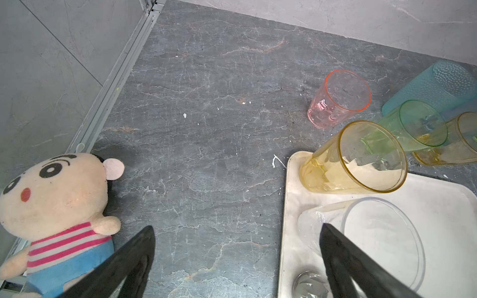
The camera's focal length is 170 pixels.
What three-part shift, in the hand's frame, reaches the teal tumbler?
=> right 0.338 m, up 0.034 m, forward 0.238 m
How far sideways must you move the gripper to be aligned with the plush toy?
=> left 0.225 m
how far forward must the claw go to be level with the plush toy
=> 0.089 m
